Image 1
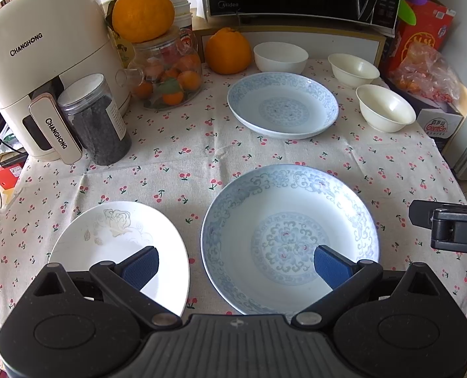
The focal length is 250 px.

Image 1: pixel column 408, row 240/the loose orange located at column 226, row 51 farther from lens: loose orange located at column 226, row 51
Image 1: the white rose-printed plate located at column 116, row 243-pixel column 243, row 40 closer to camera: white rose-printed plate located at column 116, row 243
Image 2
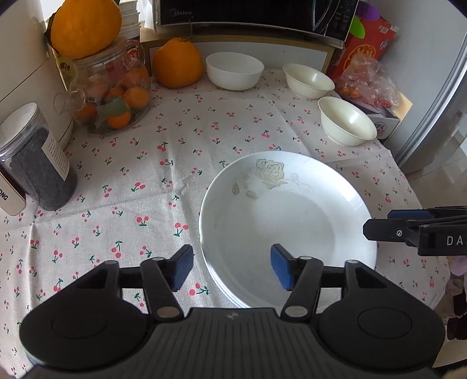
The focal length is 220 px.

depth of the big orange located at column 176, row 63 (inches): 12.1
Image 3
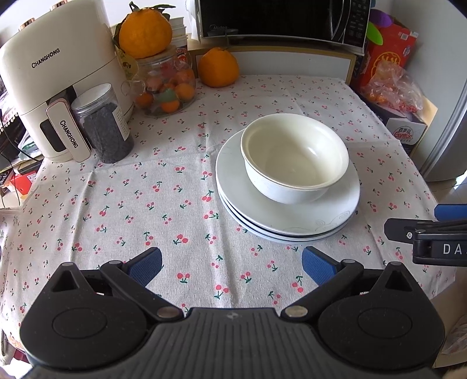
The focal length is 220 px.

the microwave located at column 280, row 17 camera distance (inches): 14.5
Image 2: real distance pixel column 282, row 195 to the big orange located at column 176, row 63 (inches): 11.3
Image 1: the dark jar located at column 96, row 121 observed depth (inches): 10.7
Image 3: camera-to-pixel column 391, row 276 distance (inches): 2.8
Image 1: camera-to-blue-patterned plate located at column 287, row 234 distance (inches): 9.7
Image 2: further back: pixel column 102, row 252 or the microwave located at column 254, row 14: microwave located at column 254, row 14
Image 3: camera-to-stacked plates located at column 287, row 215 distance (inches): 8.5
